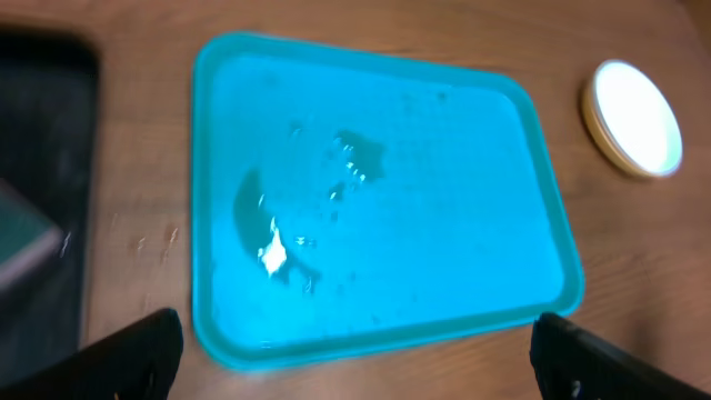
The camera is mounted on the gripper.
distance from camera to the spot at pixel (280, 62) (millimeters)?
About 364mm from the camera.
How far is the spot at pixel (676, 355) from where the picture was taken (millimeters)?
It's 449mm away.
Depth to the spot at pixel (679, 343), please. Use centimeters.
It's 45.7cm away.
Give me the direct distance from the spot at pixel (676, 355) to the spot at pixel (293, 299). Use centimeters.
My estimate is 49.0cm.
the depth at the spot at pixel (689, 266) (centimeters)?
Looks like 51.3cm.
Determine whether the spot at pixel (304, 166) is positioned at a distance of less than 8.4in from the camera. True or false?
false
